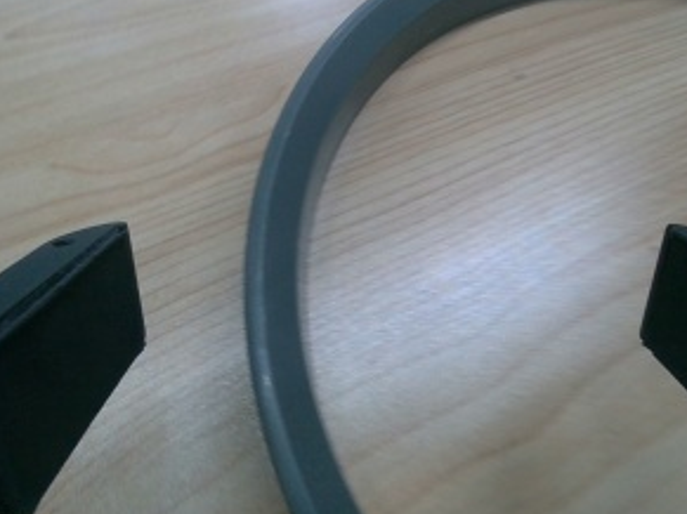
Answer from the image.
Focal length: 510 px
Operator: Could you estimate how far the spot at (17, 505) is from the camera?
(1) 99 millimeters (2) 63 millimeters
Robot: (2)
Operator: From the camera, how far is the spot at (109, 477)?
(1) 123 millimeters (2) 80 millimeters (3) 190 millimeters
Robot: (1)
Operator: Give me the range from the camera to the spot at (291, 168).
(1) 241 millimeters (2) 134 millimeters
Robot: (2)
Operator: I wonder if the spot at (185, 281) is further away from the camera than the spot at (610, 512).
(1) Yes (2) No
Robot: (1)
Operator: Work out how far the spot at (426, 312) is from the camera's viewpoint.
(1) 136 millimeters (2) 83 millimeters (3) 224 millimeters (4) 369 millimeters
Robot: (1)
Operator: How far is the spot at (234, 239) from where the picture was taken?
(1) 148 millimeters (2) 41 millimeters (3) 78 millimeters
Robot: (1)
